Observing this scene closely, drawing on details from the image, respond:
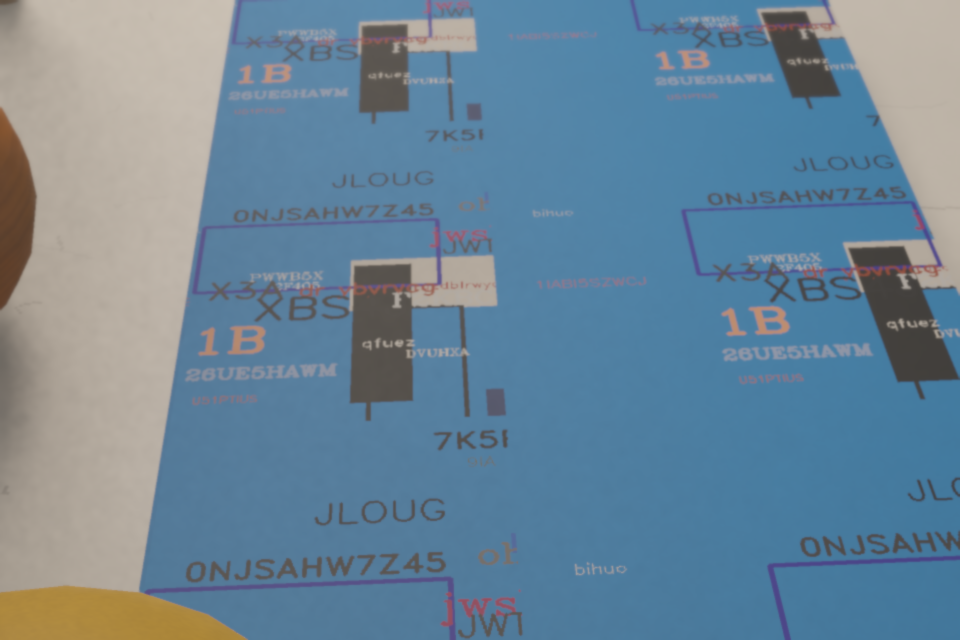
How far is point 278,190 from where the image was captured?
1.043 feet

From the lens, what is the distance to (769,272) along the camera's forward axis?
0.967ft

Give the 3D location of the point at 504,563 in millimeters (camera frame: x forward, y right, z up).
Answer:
(240, 4, -36)

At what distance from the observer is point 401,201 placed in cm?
31.4

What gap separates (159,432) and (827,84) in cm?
16.1

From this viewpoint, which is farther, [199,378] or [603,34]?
[603,34]

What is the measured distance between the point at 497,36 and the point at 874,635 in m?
0.182

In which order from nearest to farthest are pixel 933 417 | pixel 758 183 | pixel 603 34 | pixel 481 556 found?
pixel 481 556 < pixel 933 417 < pixel 758 183 < pixel 603 34

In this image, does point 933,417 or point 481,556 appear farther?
point 933,417

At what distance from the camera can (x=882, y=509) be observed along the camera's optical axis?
0.813 ft

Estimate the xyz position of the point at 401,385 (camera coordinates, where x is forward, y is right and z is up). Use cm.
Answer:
(27.2, -1.3, -1.1)

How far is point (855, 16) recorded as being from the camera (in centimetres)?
40.1

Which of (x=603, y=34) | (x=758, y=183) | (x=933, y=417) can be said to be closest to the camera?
(x=933, y=417)

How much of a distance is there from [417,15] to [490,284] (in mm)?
104

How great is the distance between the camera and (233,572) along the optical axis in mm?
240

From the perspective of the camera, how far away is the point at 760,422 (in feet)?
0.864

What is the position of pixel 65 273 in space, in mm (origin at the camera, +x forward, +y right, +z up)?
(323, -83, 9)

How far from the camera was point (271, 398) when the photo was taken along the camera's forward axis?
0.885 ft

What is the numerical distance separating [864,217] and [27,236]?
156 mm

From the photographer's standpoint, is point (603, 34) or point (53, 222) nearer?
point (53, 222)

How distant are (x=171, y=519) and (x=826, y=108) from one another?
0.168 meters

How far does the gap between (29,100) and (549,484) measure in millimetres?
185

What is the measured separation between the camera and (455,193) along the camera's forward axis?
316 mm
